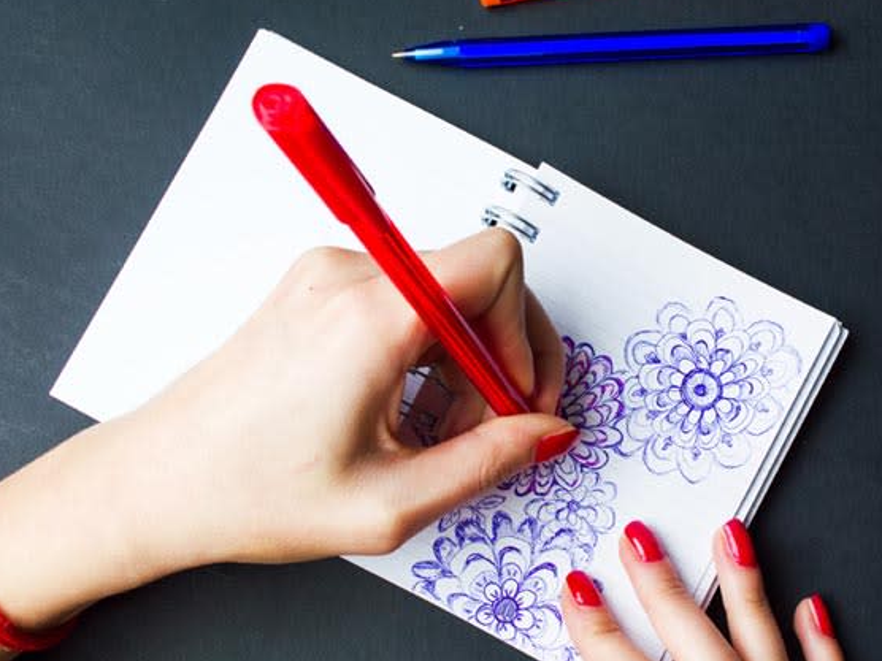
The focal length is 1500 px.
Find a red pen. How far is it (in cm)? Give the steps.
Position in the image: (379, 236)
Opposite edges: (262, 87), (516, 411)
Apparent span = √((516 − 262)² + (411 − 87)²) = 412 px
Real span ≈ 10.1 cm
Depth = focal length × real span ÷ apparent span = 1500 × 10.1 ÷ 412 = 36.8 cm
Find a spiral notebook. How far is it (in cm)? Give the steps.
Position in the image: (598, 279)
Opposite edges: (167, 191), (770, 482)
Apparent span = √((770 − 167)² + (482 − 191)²) = 670 px
Real span ≈ 22.4 cm
Depth = focal length × real span ÷ apparent span = 1500 × 22.4 ÷ 670 = 50.1 cm
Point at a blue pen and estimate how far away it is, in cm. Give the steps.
Position in the image: (622, 45)
Opposite edges: (394, 54), (828, 35)
Apparent span = √((828 − 394)² + (54 − 35)²) = 434 px
Real span ≈ 14.5 cm
Depth = focal length × real span ÷ apparent span = 1500 × 14.5 ÷ 434 = 50.1 cm
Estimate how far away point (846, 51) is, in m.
0.504
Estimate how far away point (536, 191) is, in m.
0.495
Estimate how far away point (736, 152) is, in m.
0.504
